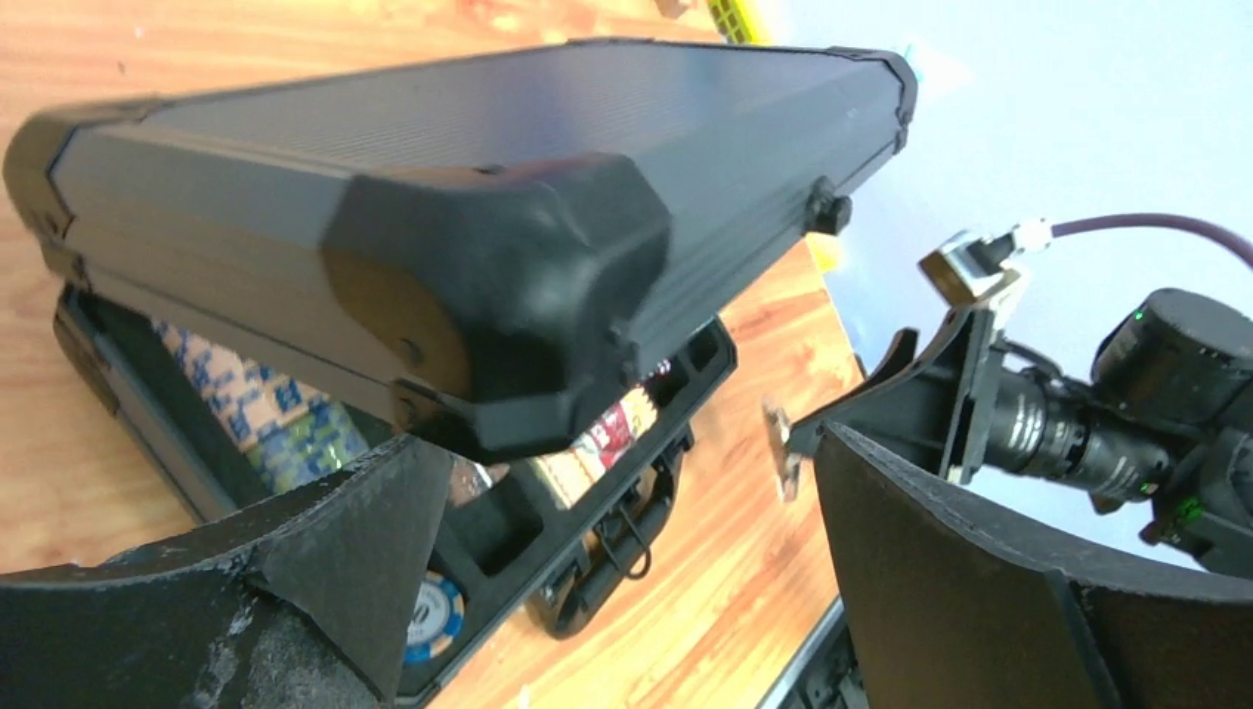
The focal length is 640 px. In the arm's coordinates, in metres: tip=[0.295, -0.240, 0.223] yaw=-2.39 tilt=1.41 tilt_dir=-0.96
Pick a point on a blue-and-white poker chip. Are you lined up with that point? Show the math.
Blue-and-white poker chip: at (436, 621)
Going straight down, the gripper lands at: (324, 553)
Error right in the picture ≈ 0.036 m
Error up in the picture ≈ -0.029 m
Picture right, in the arm's axes = (cos(yaw), sin(yaw)) = (cos(-2.39), sin(-2.39)) = (-0.731, -0.683)
Picture up, in the arm's axes = (-sin(yaw), cos(yaw)) = (0.683, -0.731)
Move = error right × picture right + error up × picture up = 0.036 × (-0.731, -0.683) + (-0.029) × (0.683, -0.731) = (-0.046, -0.003) m
Target = tip + move = (0.295, -0.240) + (-0.046, -0.003) = (0.249, -0.243) m
Distance to move = √((-0.046)² + (-0.003)²) = 0.046 m
Lined up (within 0.02 m)? 0.046 ≥ 0.02, so no
